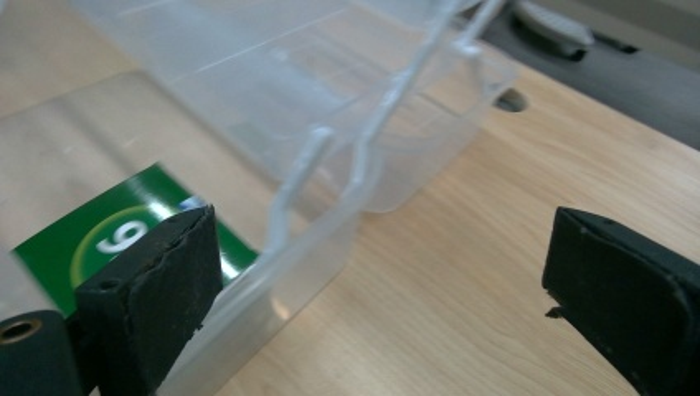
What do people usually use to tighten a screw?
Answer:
A screwdriver
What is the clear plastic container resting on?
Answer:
It is resting on a light wood-grain surface.
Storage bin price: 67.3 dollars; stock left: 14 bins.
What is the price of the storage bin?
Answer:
67.3 dollars
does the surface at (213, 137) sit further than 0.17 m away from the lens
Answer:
yes
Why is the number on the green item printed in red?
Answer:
The number on the green item is actually white, not red.
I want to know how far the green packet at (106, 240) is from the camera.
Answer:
Seen from the camera, the green packet at (106, 240) lies at a depth of 0.165 m.
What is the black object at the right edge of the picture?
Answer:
A gripper finger
